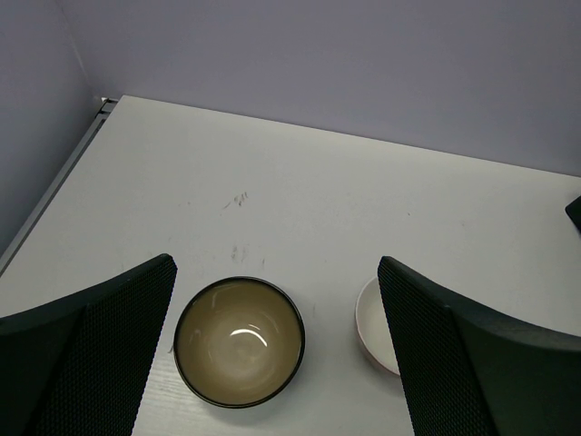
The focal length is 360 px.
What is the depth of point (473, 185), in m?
0.563
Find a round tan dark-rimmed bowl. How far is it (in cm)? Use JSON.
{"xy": [239, 340], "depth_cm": 38.4}
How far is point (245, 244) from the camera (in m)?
0.468
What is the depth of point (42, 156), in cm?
51.6
